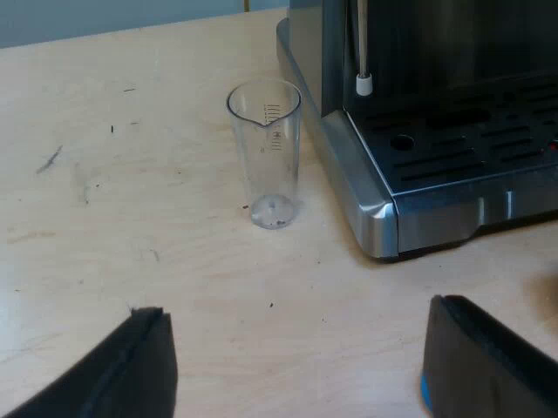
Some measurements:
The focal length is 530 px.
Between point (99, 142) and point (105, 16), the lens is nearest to point (99, 142).
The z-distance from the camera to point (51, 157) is 0.51 metres.
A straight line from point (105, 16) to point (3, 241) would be 0.45 metres long.
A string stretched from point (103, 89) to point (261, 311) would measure 0.35 metres.
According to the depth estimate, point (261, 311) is 0.38 metres from the camera.
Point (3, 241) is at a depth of 0.44 metres.
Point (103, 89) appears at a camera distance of 0.59 metres.
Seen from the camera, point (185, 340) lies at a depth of 0.37 metres.
